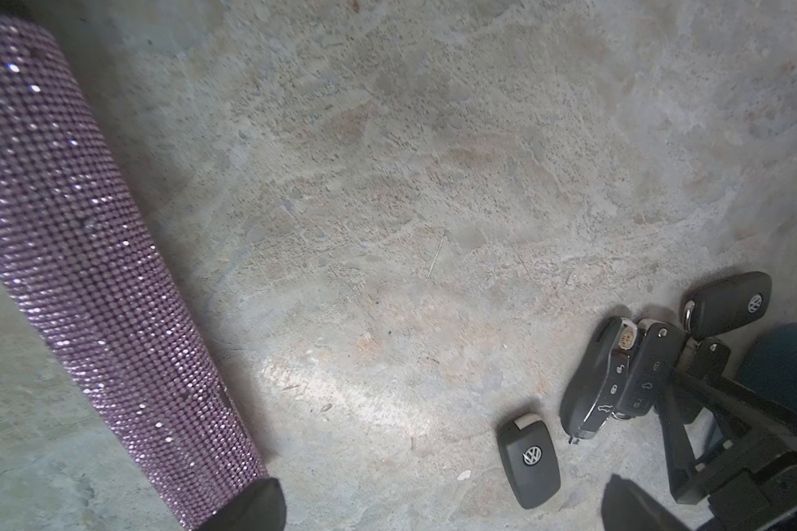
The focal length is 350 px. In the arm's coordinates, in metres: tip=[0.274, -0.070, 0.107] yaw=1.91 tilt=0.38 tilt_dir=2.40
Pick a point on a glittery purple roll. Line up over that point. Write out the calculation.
Glittery purple roll: at (51, 219)
Where the gripper would land: (384, 343)
Error right in the image ≈ -0.099 m
Error up in the image ≈ 0.067 m
Image right, in the arm's axes = (cos(yaw), sin(yaw)) = (cos(1.91), sin(1.91)) = (-0.333, 0.943)
Image up, in the arm's axes = (-sin(yaw), cos(yaw)) = (-0.943, -0.333)
Move = error right × image right + error up × image up = -0.099 × (-0.333, 0.943) + 0.067 × (-0.943, -0.333) = (-0.030, -0.116) m
Target = tip + move = (0.274, -0.070) + (-0.030, -0.116) = (0.244, -0.186) m
Length of the move = √((-0.030)² + (-0.116)²) = 0.120 m
Lined up already (within 0.02 m)? 0.120 ≥ 0.02, so no
